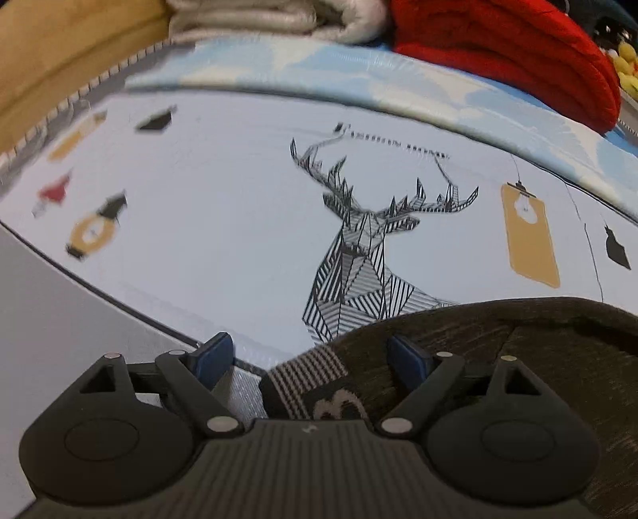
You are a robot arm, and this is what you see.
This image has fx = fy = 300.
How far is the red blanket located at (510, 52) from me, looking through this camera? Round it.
0.36 m
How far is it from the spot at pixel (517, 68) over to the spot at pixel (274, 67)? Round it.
0.47 m
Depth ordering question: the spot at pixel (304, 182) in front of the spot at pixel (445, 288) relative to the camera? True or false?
false
